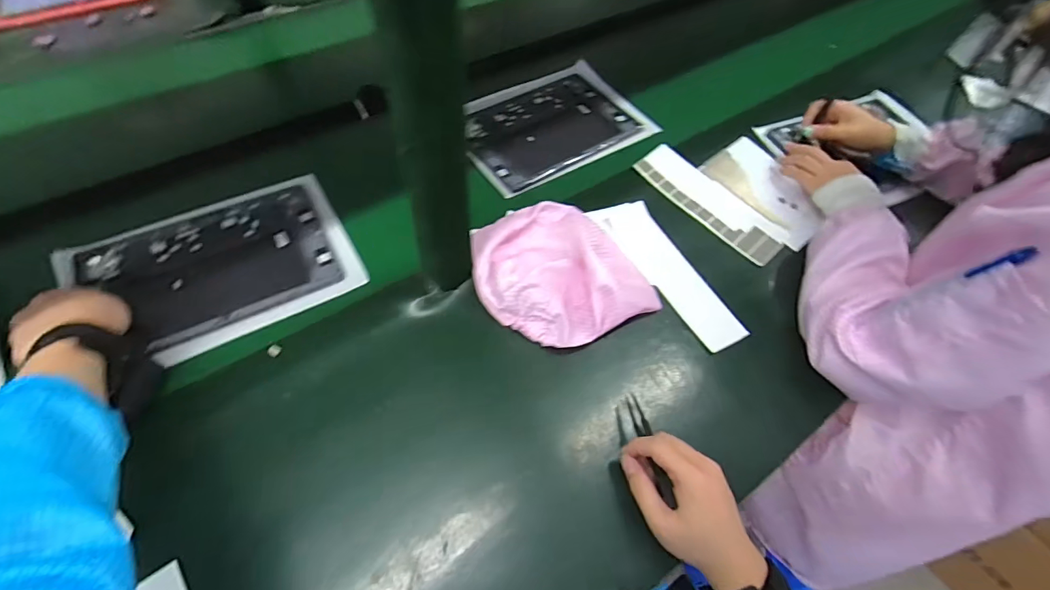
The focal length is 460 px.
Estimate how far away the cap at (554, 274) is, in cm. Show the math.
Opposite edges: (485, 308), (618, 245)
Physical size ≈ 17.0 cm
Apparent size = √((618 - 485)² + (308 - 245)²) = 147 px
Distance = focal length × physical size / apparent size = 460 × 17.0 / 147 = 53.2 cm
